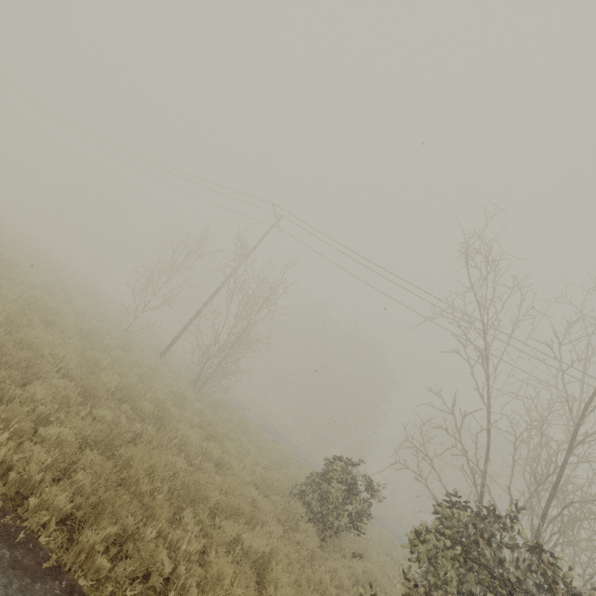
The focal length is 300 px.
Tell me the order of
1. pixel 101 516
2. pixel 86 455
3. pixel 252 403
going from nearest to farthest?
pixel 101 516, pixel 86 455, pixel 252 403

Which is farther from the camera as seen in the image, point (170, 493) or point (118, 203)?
point (118, 203)

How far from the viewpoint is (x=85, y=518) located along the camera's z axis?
147 inches

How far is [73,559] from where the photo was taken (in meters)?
3.35

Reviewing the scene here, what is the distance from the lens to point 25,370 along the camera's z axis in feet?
19.7

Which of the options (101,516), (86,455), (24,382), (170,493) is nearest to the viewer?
(101,516)

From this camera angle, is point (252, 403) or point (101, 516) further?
point (252, 403)

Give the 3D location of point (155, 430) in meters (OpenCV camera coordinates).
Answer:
(-3.47, 3.22, 7.23)

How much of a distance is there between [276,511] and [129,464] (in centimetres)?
405

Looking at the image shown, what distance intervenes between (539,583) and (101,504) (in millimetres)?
7779

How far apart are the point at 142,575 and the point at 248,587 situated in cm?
198

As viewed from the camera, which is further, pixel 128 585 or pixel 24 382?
pixel 24 382

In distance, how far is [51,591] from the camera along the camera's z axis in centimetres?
305

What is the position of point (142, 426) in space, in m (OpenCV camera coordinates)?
(-4.04, 3.34, 7.72)

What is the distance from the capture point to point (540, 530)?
6.91 m

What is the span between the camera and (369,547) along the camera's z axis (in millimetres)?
9930
